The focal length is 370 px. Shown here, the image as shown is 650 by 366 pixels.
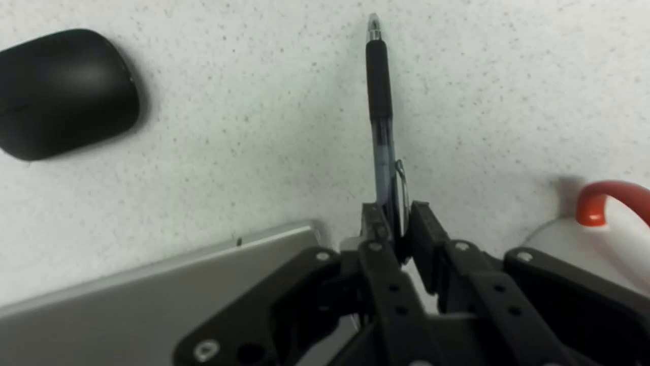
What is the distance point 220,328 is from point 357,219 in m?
0.175

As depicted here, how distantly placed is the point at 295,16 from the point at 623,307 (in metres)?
0.194

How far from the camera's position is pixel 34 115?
0.696 ft

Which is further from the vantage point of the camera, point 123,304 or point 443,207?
point 123,304

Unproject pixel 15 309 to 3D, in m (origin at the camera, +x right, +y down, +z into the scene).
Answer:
(-0.247, 0.099, 0.296)

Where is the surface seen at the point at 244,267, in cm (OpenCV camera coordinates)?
(-5.6, 5.7, 25.5)

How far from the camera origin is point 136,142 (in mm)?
245

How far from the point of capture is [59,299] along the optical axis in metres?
0.286

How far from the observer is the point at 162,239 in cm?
27.3

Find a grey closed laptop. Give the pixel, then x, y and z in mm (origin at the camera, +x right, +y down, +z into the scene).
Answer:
(177, 305), at (-109, 89, 274)

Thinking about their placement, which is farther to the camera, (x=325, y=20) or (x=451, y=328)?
(x=325, y=20)

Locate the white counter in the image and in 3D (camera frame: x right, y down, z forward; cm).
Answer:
[244, 127], at (-5.2, -3.6, 23.7)

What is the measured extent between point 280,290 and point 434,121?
162mm

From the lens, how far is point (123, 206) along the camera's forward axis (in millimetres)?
264

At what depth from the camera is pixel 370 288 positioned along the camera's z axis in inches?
3.88

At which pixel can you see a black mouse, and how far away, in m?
(66, 93), 0.210 m

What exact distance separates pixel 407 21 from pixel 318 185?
11.2 cm

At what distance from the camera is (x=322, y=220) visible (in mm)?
260

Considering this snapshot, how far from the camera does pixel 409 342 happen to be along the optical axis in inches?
3.02

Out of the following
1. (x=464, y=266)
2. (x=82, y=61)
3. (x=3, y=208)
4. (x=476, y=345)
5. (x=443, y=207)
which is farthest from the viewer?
(x=3, y=208)
